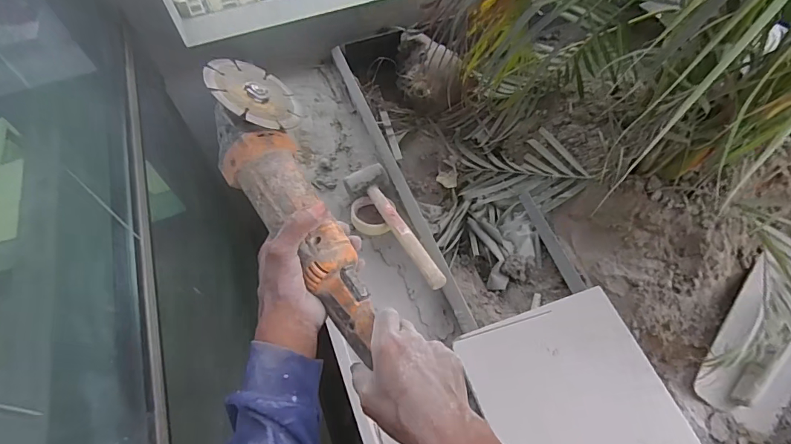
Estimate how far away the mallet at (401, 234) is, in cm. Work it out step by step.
Edge pixels: (363, 167), (434, 289)
True size ≈ 25.2 cm
Size in the image = √((434 − 363)² + (289 − 167)²) = 141 px
Focal length ≈ 430 px
Distance from the camera = focal length × true size ÷ size in the image = 430 × 25.2 ÷ 141 = 76.9 cm
